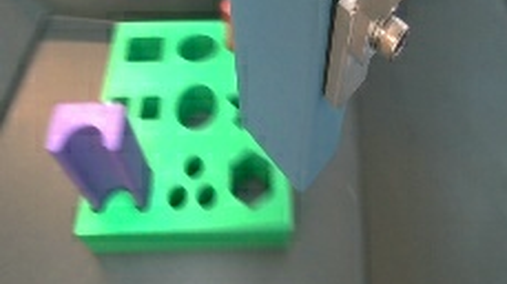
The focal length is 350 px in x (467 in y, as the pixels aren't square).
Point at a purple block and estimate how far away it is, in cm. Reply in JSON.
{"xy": [98, 127], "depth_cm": 30.1}
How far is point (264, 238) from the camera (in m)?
0.394
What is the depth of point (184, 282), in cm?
39.1
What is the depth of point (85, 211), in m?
0.370
